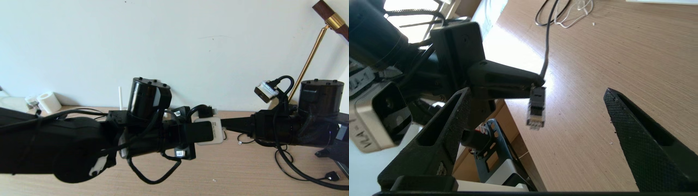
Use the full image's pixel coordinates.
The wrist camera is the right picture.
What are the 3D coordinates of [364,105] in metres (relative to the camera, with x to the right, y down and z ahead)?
(-0.100, 0.004, 0.110)

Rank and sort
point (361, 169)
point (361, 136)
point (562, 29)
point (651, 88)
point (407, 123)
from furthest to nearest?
point (361, 169) > point (562, 29) > point (651, 88) > point (407, 123) > point (361, 136)

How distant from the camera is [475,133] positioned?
594 mm

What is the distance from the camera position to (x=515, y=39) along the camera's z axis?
76.1 cm

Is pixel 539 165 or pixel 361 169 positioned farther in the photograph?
pixel 361 169

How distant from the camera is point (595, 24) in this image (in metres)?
0.45

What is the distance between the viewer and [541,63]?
560mm

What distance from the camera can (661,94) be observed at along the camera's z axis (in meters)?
0.28

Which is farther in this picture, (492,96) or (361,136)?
(492,96)

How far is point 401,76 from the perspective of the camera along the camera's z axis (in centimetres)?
17.5

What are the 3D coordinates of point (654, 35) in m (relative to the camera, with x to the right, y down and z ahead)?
(0.235, -0.113, 0.318)

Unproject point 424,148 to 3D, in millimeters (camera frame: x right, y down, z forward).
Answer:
(-41, 20, 71)

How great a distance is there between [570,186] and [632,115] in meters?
0.31

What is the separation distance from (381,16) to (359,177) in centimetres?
183.5

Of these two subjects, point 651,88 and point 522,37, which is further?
point 522,37

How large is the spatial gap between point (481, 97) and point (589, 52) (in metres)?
0.34

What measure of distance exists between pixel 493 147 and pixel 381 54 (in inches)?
19.08

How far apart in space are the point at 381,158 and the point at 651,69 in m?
2.08

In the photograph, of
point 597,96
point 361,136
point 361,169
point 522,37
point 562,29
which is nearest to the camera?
point 361,136

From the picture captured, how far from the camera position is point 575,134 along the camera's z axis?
0.38 m

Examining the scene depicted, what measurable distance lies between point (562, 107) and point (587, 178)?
169mm

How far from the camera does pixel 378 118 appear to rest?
0.11 meters

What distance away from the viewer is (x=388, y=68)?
18.3cm
